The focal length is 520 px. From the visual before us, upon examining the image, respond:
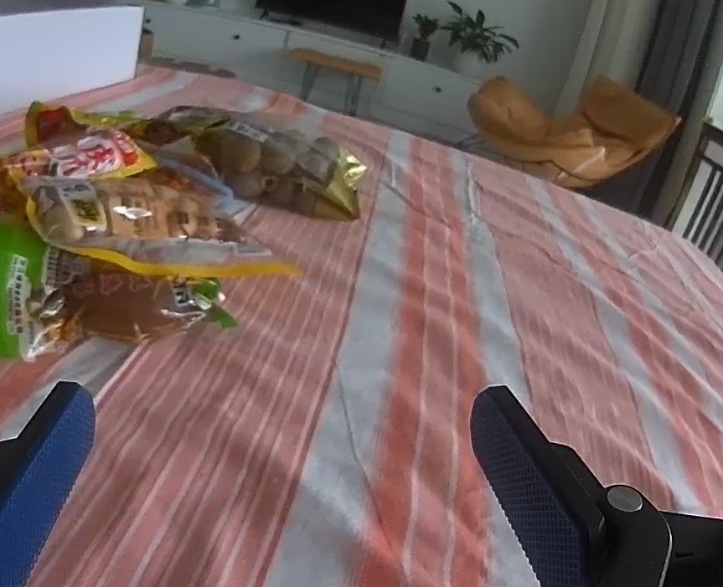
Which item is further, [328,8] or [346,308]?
[328,8]

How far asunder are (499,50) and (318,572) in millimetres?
3037

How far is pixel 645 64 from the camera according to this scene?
7.638ft

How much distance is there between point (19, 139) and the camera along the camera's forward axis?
1.184ft

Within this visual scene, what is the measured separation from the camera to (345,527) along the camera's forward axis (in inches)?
6.99

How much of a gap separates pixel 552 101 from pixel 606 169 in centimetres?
112.2

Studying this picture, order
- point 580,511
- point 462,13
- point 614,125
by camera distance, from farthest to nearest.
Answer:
point 462,13, point 614,125, point 580,511

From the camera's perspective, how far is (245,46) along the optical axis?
270.4cm

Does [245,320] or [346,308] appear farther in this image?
[346,308]

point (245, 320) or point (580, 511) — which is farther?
point (245, 320)

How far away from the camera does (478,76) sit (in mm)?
2772

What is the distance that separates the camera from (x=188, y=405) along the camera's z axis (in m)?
0.201

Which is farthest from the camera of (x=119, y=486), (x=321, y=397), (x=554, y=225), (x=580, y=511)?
(x=554, y=225)

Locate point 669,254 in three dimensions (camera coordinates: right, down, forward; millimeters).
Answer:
(412, -41, 597)

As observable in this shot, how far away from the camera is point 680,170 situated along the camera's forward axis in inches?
83.64

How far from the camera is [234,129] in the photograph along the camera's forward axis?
35.6 centimetres

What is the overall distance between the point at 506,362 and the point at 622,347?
0.126 m

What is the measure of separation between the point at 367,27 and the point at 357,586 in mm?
3081

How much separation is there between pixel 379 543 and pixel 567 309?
0.862 feet

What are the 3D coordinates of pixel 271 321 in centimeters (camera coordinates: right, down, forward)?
(-4.6, 1.4, 26.5)

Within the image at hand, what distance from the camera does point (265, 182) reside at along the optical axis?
14.52 inches

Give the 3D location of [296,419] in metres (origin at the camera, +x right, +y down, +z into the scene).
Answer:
(-0.027, 0.053, 0.214)
